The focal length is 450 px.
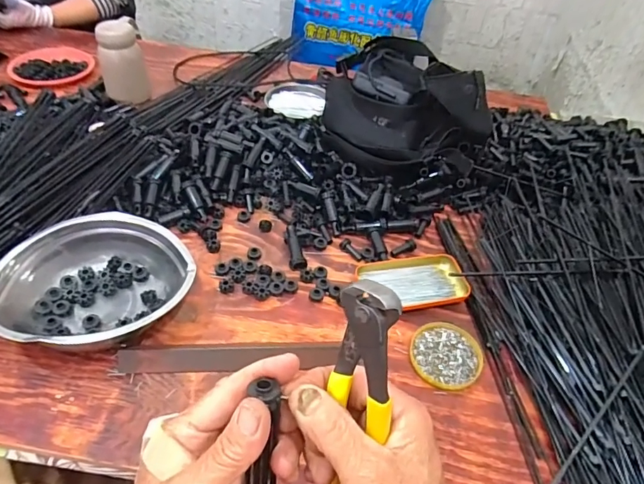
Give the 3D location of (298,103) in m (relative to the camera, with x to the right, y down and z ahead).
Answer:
(-0.051, -0.299, 0.963)

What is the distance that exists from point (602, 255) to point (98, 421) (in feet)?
2.080

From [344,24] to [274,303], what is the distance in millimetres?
1387

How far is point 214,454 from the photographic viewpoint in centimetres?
23.2

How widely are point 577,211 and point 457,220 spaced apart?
0.170 metres

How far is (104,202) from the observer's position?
657mm

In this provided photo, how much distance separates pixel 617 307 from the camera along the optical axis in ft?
1.779

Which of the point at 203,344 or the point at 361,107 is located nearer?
the point at 203,344

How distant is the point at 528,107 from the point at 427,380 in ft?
2.489

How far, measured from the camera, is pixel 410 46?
0.897m

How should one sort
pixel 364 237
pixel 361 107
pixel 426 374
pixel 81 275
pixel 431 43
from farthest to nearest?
1. pixel 431 43
2. pixel 361 107
3. pixel 364 237
4. pixel 81 275
5. pixel 426 374

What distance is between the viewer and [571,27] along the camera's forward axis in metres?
1.680

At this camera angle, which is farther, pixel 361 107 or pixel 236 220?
pixel 361 107

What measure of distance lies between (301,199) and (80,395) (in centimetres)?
39.8

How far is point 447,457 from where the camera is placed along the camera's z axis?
0.461m

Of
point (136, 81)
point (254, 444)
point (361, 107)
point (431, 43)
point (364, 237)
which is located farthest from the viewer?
point (431, 43)

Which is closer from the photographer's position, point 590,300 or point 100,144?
point 590,300

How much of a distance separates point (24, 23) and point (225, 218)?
93.4cm

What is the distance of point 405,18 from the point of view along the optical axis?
65.48 inches

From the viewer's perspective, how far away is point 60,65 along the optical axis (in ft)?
3.158

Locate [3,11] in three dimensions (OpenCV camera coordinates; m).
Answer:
(-0.790, -0.570, 1.109)

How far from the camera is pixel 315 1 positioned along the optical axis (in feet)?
5.243

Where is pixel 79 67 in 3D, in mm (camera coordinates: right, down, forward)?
(-535, -383, 986)
